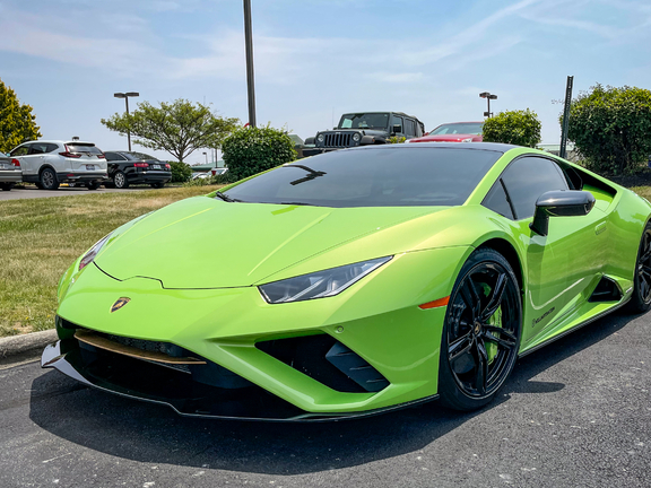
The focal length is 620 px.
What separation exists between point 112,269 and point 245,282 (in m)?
0.76

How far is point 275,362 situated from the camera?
2230mm

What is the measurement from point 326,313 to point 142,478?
2.79ft

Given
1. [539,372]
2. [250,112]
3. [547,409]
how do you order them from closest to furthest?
[547,409], [539,372], [250,112]

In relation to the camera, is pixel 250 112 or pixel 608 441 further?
pixel 250 112

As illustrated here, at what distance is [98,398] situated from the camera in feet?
9.55

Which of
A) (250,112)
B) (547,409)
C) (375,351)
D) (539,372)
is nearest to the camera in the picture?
(375,351)

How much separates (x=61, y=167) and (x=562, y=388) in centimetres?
1730

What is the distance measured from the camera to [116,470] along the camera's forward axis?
87.7 inches

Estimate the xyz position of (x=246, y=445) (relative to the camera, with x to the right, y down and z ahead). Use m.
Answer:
(-0.30, 0.78, 2.41)

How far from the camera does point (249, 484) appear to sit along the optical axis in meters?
2.13

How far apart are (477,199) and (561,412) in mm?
1059

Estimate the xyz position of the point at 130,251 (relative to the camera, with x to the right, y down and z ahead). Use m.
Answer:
(-0.91, 0.03, 2.92)

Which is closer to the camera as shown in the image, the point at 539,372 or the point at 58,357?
the point at 58,357

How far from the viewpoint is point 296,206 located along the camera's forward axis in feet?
10.5

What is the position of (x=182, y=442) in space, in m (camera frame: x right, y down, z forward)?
(-0.56, 0.77, 2.44)

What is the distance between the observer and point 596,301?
3.87m

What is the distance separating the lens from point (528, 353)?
3.18 meters

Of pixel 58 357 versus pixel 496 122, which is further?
pixel 496 122

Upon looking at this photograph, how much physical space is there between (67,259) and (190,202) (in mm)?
2994

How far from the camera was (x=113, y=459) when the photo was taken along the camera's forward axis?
231 centimetres

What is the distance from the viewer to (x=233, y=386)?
2.21 m

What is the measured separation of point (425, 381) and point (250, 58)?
12.7 meters
